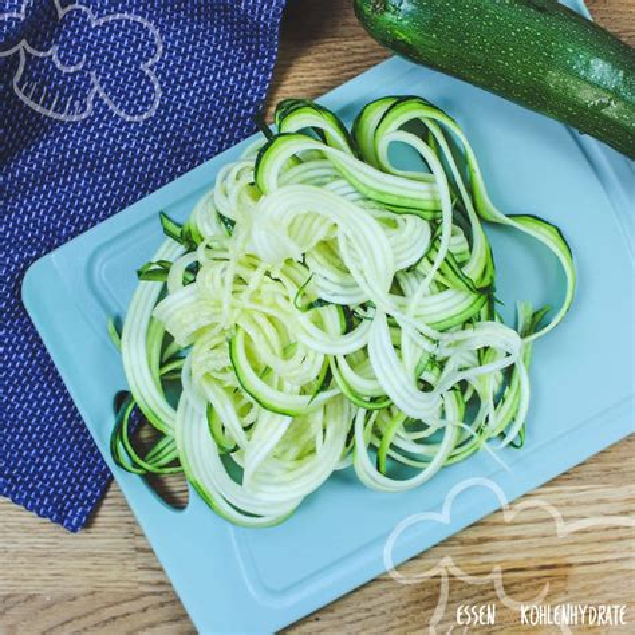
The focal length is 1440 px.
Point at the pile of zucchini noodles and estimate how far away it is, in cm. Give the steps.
Position in the image: (328, 318)
Edges: (131, 470), (485, 189)
Size in the image = √((485 − 131)² + (470 − 189)²) = 452 px
Actual size ≈ 22.5 cm
Depth = focal length × actual size / size in the image = 1440 × 22.5 / 452 = 71.7 cm
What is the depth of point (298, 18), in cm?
77.9
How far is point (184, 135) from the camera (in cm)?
76.3
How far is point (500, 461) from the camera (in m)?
0.74
